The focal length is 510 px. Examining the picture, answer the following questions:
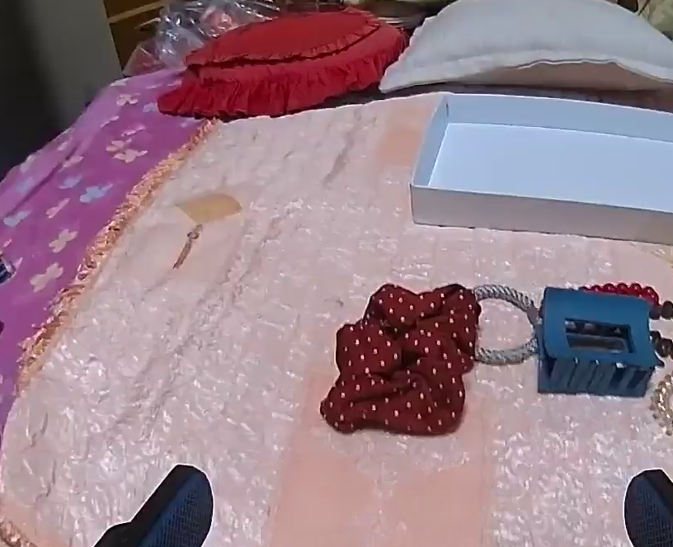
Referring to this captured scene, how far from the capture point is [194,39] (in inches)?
37.18

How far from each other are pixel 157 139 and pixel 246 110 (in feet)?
0.450

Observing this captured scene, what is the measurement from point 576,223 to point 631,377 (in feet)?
0.483

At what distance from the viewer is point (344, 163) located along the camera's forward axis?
47.9 centimetres

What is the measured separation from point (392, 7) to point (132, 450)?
0.950 meters

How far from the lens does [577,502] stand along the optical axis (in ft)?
0.629

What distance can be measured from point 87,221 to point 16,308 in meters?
0.131

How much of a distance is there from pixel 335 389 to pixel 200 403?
0.086 m

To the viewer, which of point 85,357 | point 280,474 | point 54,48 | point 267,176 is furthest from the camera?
point 54,48

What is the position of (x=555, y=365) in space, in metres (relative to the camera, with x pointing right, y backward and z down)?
(0.106, -0.228, 0.043)

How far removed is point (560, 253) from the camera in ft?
1.080

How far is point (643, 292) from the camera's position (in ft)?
0.899

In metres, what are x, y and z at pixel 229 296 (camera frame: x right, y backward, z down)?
(-0.074, -0.347, 0.015)

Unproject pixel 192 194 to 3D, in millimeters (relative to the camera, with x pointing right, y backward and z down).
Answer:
(-145, -492, -81)

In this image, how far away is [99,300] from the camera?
378 mm

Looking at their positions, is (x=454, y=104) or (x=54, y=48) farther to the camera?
(x=54, y=48)

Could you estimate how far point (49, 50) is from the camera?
1490 mm

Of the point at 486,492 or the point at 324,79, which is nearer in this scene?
the point at 486,492

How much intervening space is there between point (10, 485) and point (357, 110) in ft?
1.674

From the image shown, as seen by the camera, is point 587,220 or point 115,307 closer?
point 587,220

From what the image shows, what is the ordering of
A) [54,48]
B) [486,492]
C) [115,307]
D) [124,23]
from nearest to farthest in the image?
[486,492] < [115,307] < [124,23] < [54,48]

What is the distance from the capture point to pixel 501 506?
19.9cm

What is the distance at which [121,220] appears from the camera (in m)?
0.480
